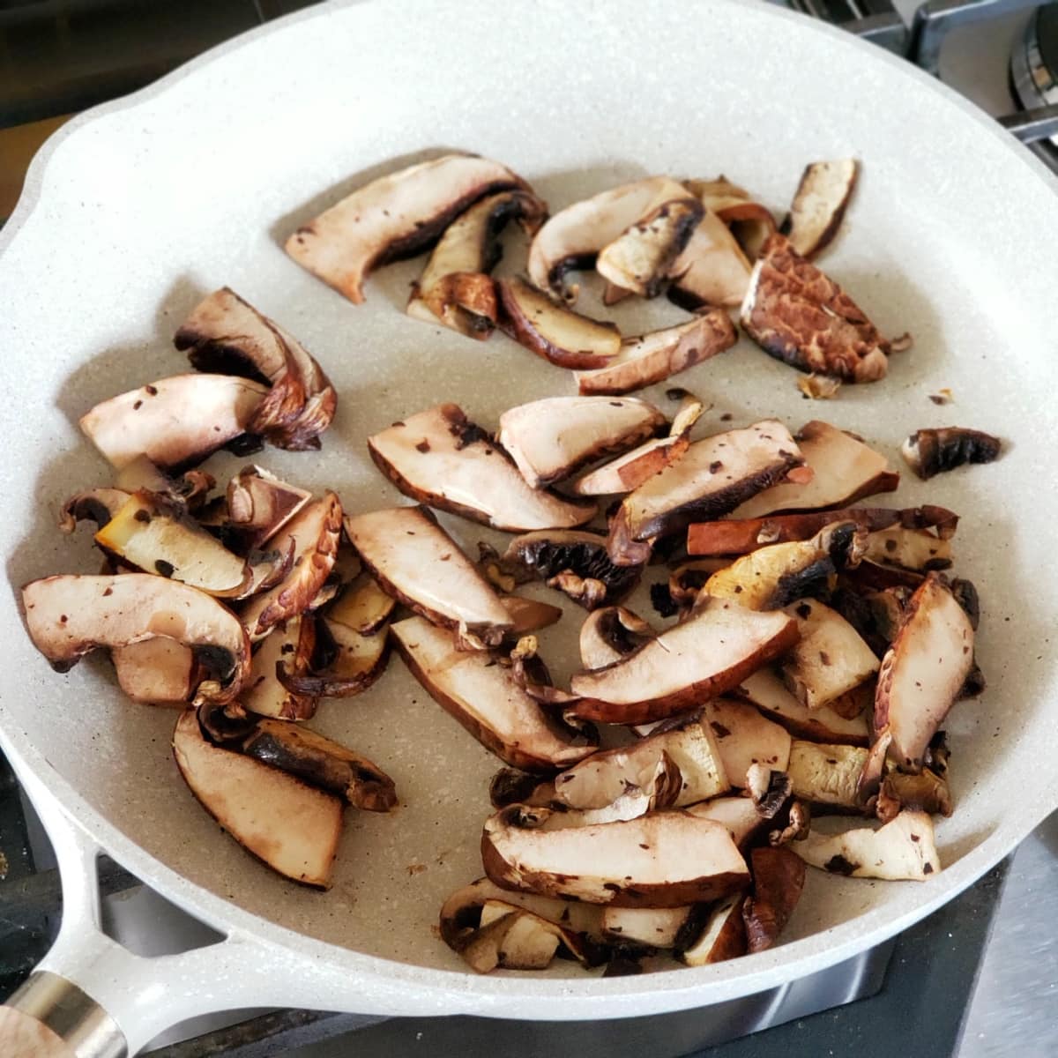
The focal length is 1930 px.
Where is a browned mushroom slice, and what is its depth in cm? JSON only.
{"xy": [613, 858], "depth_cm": 46.5}
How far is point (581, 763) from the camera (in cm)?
49.4
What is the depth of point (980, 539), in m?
0.55
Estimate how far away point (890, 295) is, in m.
0.61
